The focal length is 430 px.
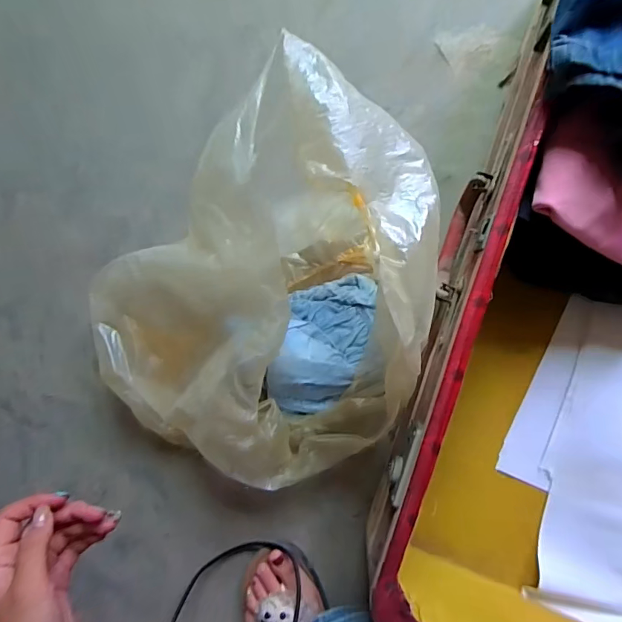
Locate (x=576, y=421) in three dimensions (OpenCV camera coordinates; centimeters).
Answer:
(31.0, 12.9, 48.8)

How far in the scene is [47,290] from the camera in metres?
0.620

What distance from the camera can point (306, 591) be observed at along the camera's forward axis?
513 mm

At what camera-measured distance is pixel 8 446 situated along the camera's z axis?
0.619 m

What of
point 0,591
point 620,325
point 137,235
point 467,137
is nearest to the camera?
point 0,591

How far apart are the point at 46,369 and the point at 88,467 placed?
0.143m

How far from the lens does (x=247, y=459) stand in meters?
0.495

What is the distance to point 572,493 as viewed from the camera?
485mm

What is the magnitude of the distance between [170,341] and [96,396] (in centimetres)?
15.3

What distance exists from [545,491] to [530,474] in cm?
2.6

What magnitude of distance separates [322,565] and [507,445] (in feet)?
0.900

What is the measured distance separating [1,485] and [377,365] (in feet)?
1.833

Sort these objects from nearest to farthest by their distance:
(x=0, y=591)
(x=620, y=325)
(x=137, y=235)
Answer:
(x=0, y=591) < (x=620, y=325) < (x=137, y=235)

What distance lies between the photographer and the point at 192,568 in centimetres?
58.0

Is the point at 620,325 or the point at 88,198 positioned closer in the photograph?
the point at 620,325

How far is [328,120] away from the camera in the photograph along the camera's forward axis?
0.317m

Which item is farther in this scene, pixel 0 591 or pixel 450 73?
pixel 450 73

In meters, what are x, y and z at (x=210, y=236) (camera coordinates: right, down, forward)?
(-0.091, -0.068, 0.406)

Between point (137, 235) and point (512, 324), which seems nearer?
point (512, 324)

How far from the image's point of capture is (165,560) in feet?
1.919

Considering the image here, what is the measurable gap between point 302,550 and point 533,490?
11.44 inches

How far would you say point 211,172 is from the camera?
38.6 centimetres

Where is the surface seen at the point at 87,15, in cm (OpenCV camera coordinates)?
(-29.5, -39.1, 60.0)
